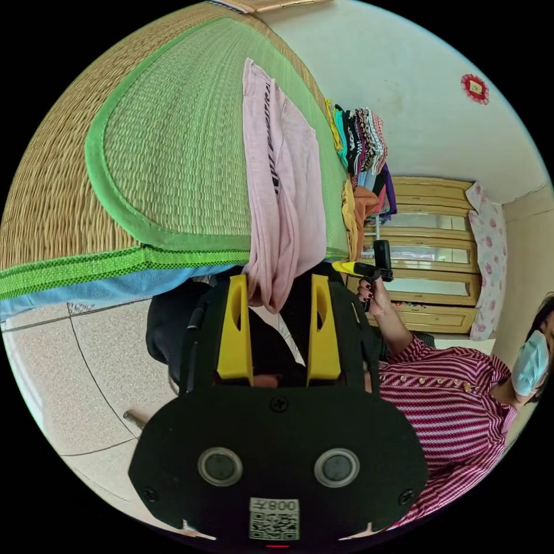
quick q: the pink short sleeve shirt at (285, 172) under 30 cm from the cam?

yes

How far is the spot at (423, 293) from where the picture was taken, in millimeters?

~1400 mm

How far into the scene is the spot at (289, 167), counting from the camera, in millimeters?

~198 mm

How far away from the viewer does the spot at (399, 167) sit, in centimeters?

~118.4 cm

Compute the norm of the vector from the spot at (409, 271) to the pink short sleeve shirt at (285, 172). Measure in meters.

~1.963 m

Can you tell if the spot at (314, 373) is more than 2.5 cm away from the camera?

yes

